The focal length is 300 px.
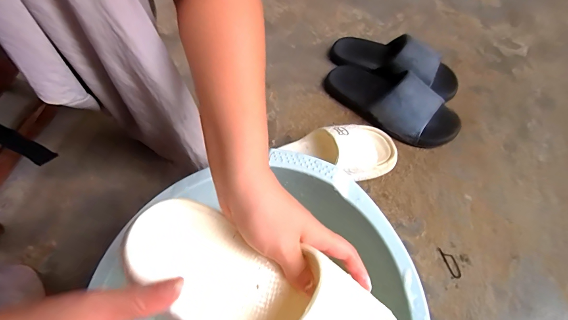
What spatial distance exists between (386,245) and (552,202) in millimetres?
360

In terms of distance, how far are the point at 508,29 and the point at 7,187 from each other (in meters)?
1.105

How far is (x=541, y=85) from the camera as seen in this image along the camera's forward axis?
2.005 ft

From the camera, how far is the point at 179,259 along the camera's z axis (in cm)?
24.9

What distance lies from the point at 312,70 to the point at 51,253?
1.951 ft

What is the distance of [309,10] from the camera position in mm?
770

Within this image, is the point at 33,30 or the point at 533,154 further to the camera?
the point at 533,154

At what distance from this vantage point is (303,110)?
0.619m

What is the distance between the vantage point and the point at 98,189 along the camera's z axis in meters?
0.554

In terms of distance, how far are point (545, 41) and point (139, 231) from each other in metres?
0.883

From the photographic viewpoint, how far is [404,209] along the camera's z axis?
508 millimetres

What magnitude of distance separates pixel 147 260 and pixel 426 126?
492 millimetres

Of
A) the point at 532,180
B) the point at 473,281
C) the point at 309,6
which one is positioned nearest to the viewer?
the point at 473,281

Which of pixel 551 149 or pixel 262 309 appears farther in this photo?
pixel 551 149

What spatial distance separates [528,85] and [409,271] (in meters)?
0.542

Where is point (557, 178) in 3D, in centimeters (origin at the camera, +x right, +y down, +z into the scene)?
(46.4, 3.1, 51.5)

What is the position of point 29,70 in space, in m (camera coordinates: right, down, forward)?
(-0.208, -0.074, 0.250)

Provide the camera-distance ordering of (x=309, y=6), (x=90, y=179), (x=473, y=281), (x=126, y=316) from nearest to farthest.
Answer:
(x=126, y=316) < (x=473, y=281) < (x=90, y=179) < (x=309, y=6)

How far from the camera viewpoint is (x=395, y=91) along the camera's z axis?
21.15 inches

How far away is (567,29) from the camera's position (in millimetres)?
679

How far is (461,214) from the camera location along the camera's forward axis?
49.4 cm

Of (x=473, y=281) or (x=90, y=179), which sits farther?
(x=90, y=179)

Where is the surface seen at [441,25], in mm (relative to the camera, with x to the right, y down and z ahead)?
(369, -316, 714)
